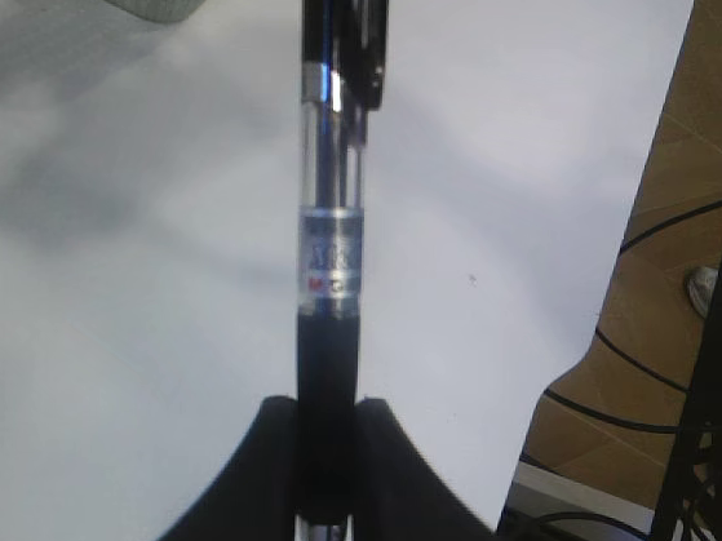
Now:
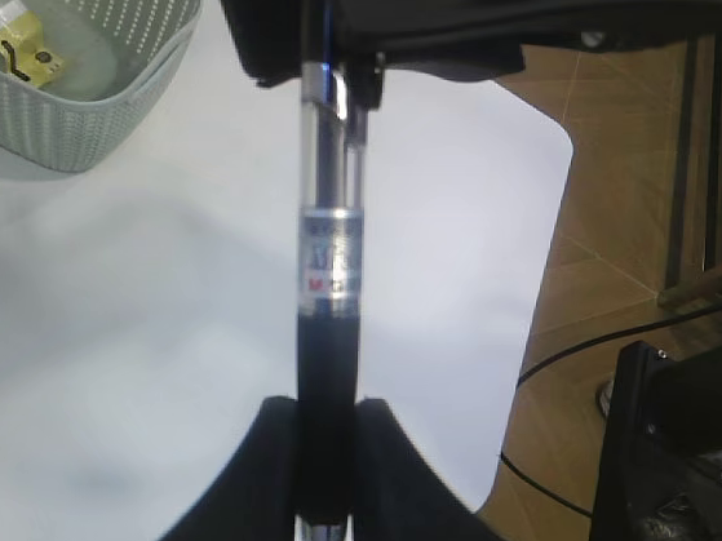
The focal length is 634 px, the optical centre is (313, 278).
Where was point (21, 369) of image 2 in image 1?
[135, 217]
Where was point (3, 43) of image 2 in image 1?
out of view
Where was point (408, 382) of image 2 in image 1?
[508, 241]
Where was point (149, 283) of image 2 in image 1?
[248, 137]
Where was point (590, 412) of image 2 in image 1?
[677, 298]
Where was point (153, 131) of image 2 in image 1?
out of view
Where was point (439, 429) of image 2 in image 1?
[538, 287]
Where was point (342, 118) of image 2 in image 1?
moved
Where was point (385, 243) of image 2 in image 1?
[486, 97]
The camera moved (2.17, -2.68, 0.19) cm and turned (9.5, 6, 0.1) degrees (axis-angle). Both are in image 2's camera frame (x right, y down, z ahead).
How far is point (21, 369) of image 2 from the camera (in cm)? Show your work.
Match in image 1: (135, 217)
Lens distortion: small
With the camera's turn undone = (135, 217) rotated by (-9.5, -6, -0.1) degrees = (61, 323)
Parallax in y = 323 - 369 = -46 px
Pixels from centre = 323 - 278 = 45 px
Depth = (focal length * move down - pixels from centre * move ahead) / parallax = (634 * (-2.68) - 45 * 0.19) / (-46) = (-1699.12 - 8.55) / (-46) = -1707.67 / (-46) = 37.1 cm
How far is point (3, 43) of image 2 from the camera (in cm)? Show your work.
Match in image 1: out of view, so can't triangulate
Depth by eye ≈ 44.9 cm
